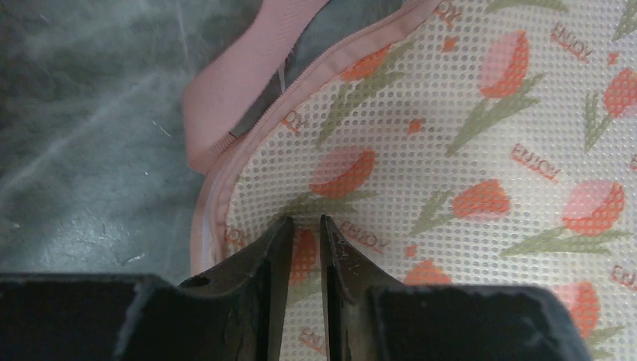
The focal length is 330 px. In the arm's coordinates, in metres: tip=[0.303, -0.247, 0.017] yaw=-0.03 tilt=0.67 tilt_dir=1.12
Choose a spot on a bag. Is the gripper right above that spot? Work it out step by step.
Bag: pixel (466, 151)
Spot straight below the gripper: (304, 220)
Offset right in the image: about 0.064 m
Offset up in the image: about 0.034 m
Image right, in the arm's axes = (cos(yaw), sin(yaw)) = (cos(-0.03), sin(-0.03)) = (1.000, -0.030)
Image up, in the arm's axes = (-sin(yaw), cos(yaw)) = (0.030, 1.000)
Move = offset right * image right + offset up * image up = 0.064 * (1.000, -0.030) + 0.034 * (0.030, 1.000) = (0.065, 0.032) m
New position = tip + move = (0.303, -0.247) + (0.065, 0.032) = (0.368, -0.215) m
Distance to move = sqrt(0.065^2 + 0.032^2) = 0.072 m
Lined up (within 0.02 m)? 0.072 >= 0.02, so no
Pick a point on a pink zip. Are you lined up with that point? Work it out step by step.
Pink zip: pixel (217, 203)
Spot straight below the gripper: (304, 220)
Offset right in the image: about -0.037 m
Offset up in the image: about 0.014 m
Image right, in the arm's axes = (cos(yaw), sin(yaw)) = (cos(-0.03), sin(-0.03)) = (1.000, -0.030)
Image up, in the arm's axes = (-sin(yaw), cos(yaw)) = (0.030, 1.000)
Move = offset right * image right + offset up * image up = -0.037 * (1.000, -0.030) + 0.014 * (0.030, 1.000) = (-0.037, 0.015) m
New position = tip + move = (0.303, -0.247) + (-0.037, 0.015) = (0.266, -0.232) m
Distance to move = sqrt((-0.037)^2 + 0.015^2) = 0.040 m
Lined up (within 0.02 m)? 0.040 >= 0.02, so no
